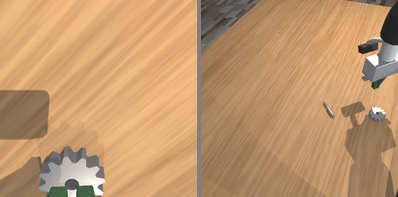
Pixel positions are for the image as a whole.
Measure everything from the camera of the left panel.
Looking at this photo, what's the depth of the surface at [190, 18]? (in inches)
6.6 in, roughly.
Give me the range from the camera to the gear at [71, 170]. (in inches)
That's 7.5 in.
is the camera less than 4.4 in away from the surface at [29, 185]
no
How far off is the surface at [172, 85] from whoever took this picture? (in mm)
Its depth is about 186 mm.
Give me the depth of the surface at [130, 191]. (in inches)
The camera is 8.7 in from the surface at [130, 191].
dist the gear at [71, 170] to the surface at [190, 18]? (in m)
It comes to 0.142 m.
